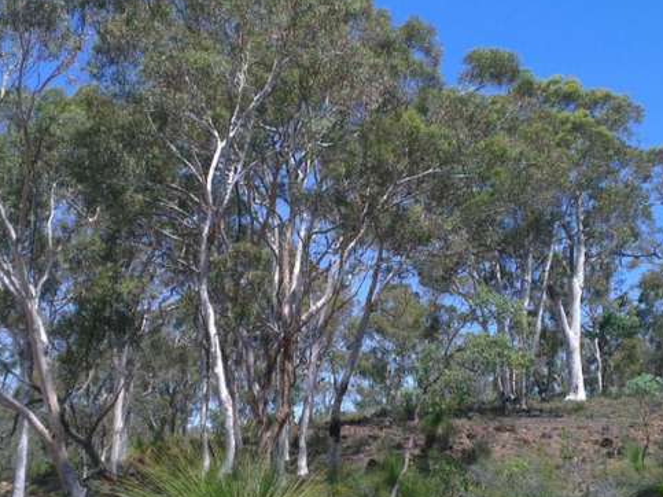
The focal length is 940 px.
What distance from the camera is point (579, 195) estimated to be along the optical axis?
3604 centimetres

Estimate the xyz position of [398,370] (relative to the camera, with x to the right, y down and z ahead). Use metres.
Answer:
(2.14, 3.87, 29.73)

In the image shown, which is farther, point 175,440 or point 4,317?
point 4,317

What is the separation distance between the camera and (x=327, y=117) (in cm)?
1964

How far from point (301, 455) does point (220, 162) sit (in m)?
7.10

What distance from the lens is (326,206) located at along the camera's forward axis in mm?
21335

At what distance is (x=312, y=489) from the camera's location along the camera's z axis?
8621mm

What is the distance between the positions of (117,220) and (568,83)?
20915 millimetres

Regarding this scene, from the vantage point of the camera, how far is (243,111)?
18806 millimetres

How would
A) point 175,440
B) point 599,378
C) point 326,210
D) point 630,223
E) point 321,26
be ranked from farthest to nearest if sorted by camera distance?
point 599,378 → point 630,223 → point 326,210 → point 321,26 → point 175,440

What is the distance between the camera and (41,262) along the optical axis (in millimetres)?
21302

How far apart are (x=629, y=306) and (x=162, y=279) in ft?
105

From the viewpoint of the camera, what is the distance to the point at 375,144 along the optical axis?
1998cm

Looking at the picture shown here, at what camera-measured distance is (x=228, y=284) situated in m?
20.3

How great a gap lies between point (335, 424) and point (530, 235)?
13.1 meters

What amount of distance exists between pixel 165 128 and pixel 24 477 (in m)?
15.4

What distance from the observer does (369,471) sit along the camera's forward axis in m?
20.7

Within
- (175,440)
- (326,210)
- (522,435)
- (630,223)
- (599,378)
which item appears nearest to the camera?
(175,440)

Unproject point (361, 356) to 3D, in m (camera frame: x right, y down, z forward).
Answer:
(1.18, 4.21, 36.49)

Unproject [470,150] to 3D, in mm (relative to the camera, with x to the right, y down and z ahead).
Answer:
(3065, -2166, 20828)

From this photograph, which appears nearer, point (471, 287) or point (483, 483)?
point (483, 483)

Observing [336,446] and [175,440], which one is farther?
[336,446]

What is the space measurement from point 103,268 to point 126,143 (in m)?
3.04
